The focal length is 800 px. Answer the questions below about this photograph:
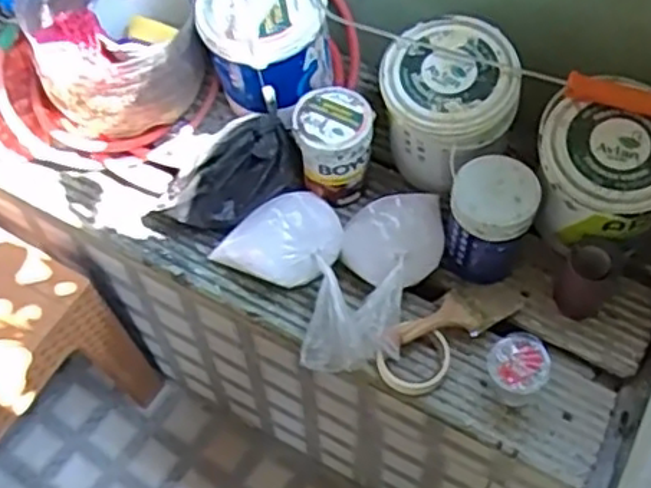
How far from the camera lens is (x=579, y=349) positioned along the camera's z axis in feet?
3.60

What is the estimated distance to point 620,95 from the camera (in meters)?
1.00

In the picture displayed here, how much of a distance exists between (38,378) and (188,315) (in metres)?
0.24

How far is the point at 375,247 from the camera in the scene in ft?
3.49

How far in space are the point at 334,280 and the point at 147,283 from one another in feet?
1.01

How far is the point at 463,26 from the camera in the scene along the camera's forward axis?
3.548 feet

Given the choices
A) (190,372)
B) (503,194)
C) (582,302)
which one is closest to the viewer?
(503,194)

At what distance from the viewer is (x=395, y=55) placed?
1089 mm

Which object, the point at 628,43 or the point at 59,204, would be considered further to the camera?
the point at 59,204

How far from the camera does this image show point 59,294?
1.22m

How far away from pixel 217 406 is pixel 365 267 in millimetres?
629

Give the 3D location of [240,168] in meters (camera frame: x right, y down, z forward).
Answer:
(-0.115, -0.103, 1.097)

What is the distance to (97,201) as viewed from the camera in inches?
47.51

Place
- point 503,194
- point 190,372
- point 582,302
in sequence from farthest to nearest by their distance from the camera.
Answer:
point 190,372, point 582,302, point 503,194

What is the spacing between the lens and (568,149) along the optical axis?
100.1cm

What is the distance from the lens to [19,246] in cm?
125.9

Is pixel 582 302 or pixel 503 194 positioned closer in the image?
pixel 503 194

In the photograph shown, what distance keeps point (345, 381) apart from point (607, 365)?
1.166 feet

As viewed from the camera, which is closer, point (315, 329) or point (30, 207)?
point (315, 329)

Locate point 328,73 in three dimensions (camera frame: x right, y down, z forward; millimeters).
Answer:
(5, -261, 1224)

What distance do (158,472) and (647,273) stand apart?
3.219ft

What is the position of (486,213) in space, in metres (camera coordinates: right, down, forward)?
(0.202, -0.039, 1.000)

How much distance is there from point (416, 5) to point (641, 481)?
0.71m
